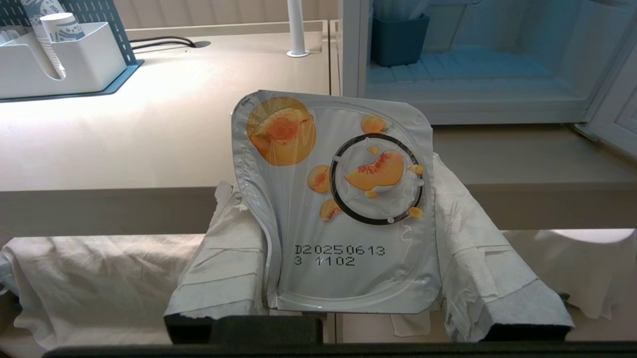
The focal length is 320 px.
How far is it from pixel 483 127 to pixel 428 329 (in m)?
0.478

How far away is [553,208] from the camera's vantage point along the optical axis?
1.431ft

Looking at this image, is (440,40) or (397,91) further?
(440,40)

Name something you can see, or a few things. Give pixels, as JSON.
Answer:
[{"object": "cup", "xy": [339, 199]}]

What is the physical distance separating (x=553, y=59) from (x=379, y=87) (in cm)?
28.2

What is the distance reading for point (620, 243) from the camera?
2.088 feet

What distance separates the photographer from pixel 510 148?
0.454 metres

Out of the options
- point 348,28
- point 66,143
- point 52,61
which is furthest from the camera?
point 52,61

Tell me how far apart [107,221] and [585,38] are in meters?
0.717

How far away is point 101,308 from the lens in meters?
0.784

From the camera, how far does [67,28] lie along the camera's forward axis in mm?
596

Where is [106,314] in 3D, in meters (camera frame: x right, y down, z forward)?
(-0.520, 0.327, 0.786)

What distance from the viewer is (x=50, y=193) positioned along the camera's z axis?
0.425 metres

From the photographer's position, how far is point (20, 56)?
1.974ft

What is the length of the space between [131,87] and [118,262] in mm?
392

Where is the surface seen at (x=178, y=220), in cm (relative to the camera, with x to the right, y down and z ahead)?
(-19.9, 5.7, 45.8)

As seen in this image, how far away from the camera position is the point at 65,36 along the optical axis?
0.598 metres

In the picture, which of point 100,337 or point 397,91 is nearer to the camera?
point 397,91
